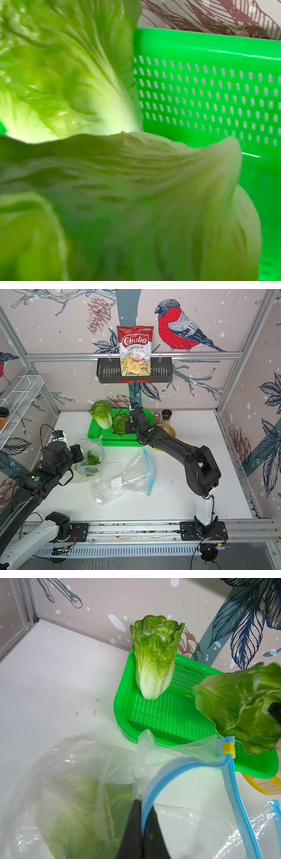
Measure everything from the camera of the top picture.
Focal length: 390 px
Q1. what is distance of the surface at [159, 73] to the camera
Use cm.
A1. Somewhere near 32.4 centimeters.

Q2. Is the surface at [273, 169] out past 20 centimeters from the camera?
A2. Yes

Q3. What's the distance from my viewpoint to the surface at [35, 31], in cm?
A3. Roughly 24.6 centimeters.

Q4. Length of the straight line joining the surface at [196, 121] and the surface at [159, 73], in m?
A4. 0.052 meters

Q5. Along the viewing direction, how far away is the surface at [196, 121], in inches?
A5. It's 13.5 inches away.

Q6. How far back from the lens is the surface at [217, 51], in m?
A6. Around 0.285 meters.

